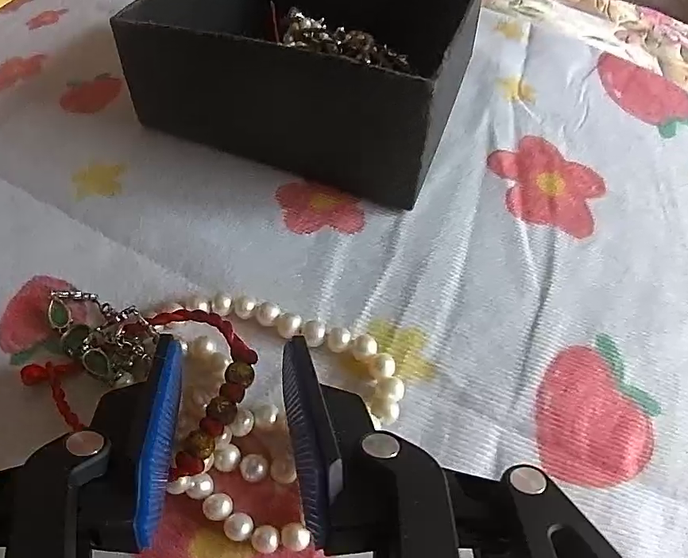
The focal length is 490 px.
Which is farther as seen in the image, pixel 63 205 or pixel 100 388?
pixel 63 205

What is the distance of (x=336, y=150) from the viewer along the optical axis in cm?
16.7

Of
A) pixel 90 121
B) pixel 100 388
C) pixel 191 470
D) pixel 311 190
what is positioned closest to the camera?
pixel 191 470

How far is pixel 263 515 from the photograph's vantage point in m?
0.116

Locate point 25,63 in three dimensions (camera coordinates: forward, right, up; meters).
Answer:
(0.237, -0.195, 0.135)

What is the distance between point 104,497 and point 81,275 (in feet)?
0.363

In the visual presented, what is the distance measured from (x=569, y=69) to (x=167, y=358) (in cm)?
26.8

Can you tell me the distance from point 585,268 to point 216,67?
0.154 m

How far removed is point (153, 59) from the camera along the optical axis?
163 millimetres

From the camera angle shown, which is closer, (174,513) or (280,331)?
(174,513)

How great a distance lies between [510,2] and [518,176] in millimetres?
960

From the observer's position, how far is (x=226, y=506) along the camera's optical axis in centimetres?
11.4

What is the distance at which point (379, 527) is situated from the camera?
73 mm

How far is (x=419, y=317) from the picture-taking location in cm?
15.5

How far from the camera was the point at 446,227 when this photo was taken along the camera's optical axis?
6.94 inches

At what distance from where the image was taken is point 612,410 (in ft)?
0.455

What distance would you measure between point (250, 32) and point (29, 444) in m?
0.234

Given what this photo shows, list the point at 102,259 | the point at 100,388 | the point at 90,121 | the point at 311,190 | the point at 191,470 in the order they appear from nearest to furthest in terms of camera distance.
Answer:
the point at 191,470 < the point at 100,388 < the point at 102,259 < the point at 311,190 < the point at 90,121

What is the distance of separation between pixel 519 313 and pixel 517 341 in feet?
0.034

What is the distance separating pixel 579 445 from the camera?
132 mm

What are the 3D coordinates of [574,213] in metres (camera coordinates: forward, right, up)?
(0.185, 0.096, 0.024)

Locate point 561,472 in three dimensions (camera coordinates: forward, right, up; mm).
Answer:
(128, 67, -57)

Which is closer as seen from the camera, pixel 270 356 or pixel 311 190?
pixel 270 356
